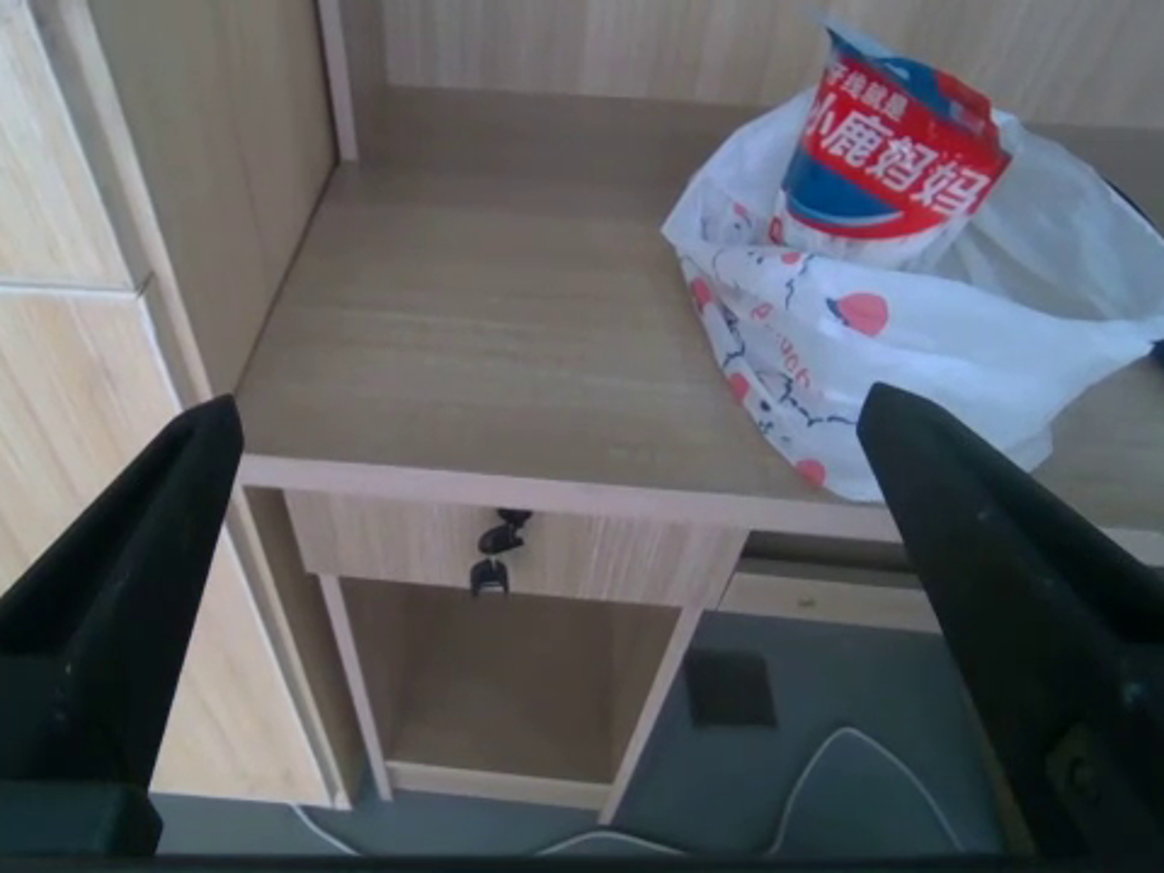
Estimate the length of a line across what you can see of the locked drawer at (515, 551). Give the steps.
True span: about 28.1 cm
Endpoints: (296, 533), (731, 569)
Span in the image = sqrt((731 - 296)^2 + (569 - 533)^2) = 436 px
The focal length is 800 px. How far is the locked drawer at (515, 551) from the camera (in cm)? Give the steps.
Depth = focal length * true span / span in the image = 800 * 28.1 / 436 = 51.6 cm
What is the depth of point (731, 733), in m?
1.065
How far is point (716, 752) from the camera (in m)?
1.050
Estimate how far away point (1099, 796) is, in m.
0.078
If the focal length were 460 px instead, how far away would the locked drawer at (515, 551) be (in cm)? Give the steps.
Depth = focal length * true span / span in the image = 460 * 28.1 / 436 = 29.6 cm
